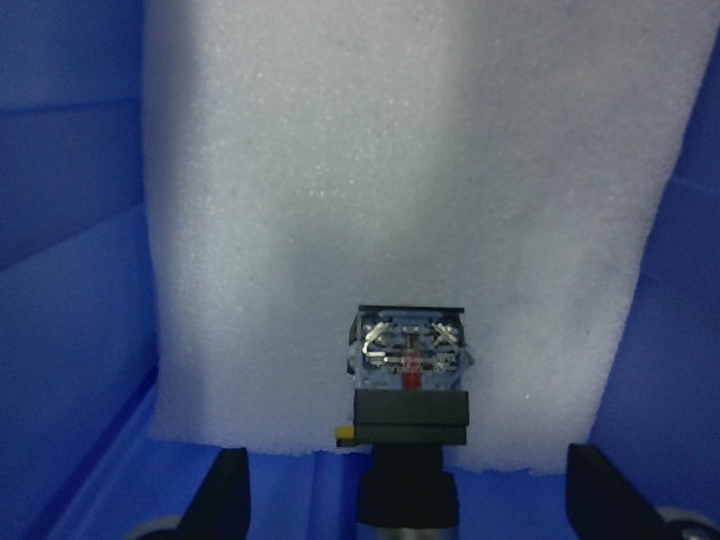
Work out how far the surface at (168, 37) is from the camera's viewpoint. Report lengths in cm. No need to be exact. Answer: ~15 cm
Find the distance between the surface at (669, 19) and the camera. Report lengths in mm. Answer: ~151 mm
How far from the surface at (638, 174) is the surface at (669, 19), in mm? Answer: ~45 mm
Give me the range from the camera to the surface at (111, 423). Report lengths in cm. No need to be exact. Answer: ~17 cm
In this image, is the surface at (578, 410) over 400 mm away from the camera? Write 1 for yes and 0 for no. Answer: 0
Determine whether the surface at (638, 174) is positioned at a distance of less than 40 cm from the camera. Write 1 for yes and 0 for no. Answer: 1
